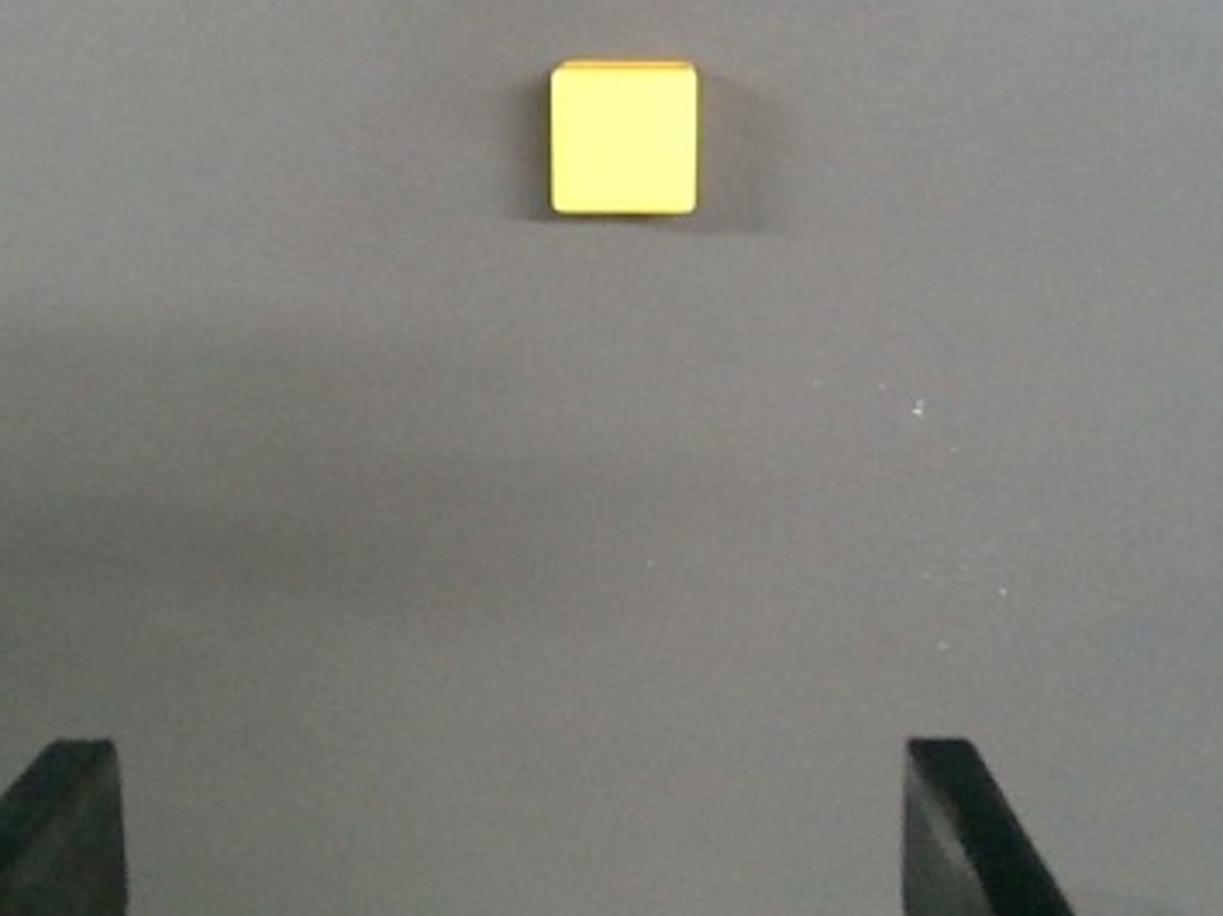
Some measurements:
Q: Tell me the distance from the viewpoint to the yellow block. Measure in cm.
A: It's about 46.1cm away.
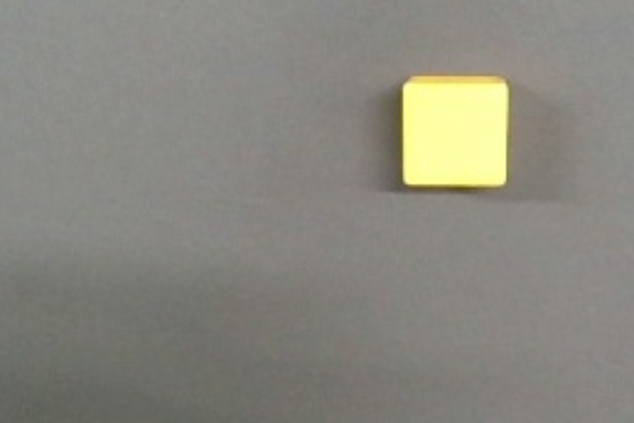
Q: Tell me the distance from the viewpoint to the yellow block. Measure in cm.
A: It's about 45.6cm away.
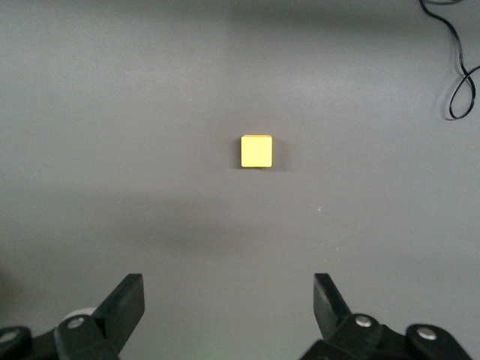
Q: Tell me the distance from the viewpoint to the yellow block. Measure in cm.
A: It's about 47.5cm away.
